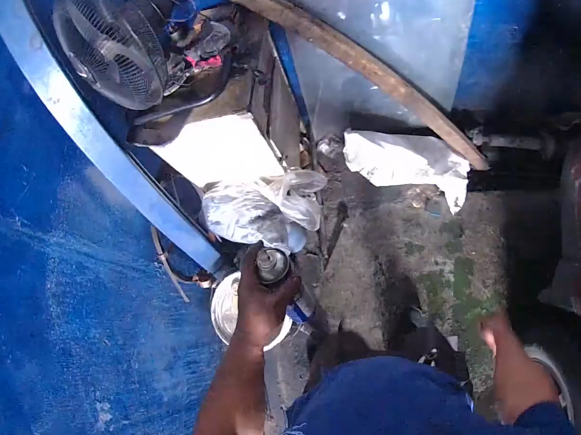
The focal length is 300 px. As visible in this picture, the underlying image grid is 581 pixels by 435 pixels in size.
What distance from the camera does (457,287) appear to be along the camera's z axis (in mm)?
1201

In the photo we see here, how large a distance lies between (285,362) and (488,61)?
1.663 metres

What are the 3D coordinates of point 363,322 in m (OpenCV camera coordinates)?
(0.320, 0.480, 1.263)

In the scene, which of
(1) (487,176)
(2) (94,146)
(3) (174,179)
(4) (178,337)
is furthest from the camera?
(1) (487,176)

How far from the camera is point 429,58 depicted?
118.6 cm

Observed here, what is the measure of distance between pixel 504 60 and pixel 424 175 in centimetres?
71.3

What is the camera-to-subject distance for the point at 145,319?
880 millimetres

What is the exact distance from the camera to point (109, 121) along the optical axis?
680mm

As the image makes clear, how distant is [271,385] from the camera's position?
1248mm

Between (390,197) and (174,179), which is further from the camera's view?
(390,197)

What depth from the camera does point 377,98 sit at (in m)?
1.345

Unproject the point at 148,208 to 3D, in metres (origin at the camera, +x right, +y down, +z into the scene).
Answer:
(-0.469, -0.030, 0.899)

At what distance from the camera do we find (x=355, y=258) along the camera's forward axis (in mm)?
1377

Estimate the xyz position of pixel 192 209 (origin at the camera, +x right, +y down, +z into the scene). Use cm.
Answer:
(-39.0, -3.3, 113.6)

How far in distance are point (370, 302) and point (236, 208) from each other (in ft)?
2.401

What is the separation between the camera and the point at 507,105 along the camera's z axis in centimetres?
112.5

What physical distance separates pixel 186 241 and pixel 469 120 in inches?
55.06

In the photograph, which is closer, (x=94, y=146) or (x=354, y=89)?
(x=94, y=146)

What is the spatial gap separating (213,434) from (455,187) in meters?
1.659

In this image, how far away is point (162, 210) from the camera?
3.076 feet

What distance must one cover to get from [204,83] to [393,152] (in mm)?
861

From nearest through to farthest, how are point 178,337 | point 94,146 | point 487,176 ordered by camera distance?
point 94,146
point 178,337
point 487,176
